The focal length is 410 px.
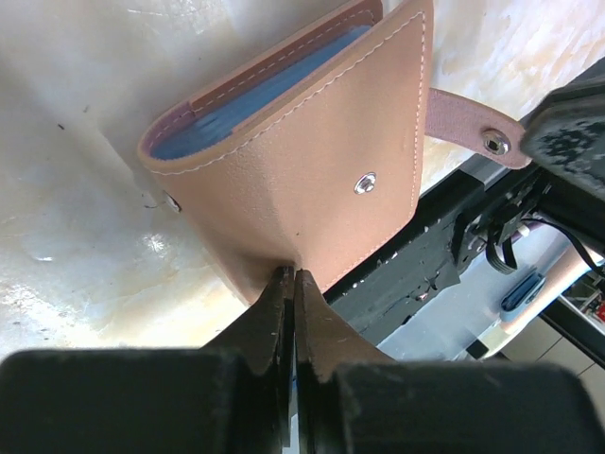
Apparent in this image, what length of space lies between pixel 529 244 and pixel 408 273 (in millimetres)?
251

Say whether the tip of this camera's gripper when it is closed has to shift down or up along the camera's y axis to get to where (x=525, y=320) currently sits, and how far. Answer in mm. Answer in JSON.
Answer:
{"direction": "down", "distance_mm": 136}

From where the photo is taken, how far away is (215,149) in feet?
0.300

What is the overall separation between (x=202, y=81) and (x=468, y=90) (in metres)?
0.124

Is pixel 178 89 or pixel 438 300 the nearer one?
pixel 178 89

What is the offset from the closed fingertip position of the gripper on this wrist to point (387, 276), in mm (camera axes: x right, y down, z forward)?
(55, 11, 101)

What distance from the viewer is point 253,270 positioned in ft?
0.437

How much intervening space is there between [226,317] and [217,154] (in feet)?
0.317

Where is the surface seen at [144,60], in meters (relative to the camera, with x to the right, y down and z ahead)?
(-0.033, -0.035, 0.084)

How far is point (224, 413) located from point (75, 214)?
8.4 cm

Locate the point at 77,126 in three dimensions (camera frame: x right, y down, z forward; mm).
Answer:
(-47, -21, 84)

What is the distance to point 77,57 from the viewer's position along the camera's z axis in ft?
0.250

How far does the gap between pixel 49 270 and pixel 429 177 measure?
0.168 m

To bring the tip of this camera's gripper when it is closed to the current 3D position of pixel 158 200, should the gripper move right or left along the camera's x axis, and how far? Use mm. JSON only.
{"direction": "left", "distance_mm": 35}

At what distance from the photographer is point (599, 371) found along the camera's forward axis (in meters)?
3.758

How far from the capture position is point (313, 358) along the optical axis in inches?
2.79

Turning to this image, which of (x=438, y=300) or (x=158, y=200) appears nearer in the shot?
(x=158, y=200)

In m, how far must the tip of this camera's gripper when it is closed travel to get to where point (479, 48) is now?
0.114

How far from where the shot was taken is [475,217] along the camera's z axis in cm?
26.2

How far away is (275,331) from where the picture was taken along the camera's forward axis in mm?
87

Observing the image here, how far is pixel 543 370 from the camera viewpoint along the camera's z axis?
0.107 feet

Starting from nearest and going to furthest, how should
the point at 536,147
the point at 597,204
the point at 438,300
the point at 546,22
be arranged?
the point at 536,147 → the point at 546,22 → the point at 597,204 → the point at 438,300

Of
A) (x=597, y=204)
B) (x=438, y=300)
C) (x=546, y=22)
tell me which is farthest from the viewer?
(x=438, y=300)

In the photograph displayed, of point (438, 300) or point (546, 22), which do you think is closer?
point (546, 22)

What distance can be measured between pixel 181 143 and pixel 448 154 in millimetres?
146

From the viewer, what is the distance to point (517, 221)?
0.305m

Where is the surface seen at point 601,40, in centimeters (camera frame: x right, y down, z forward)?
(16.5, -10.3, 22.7)
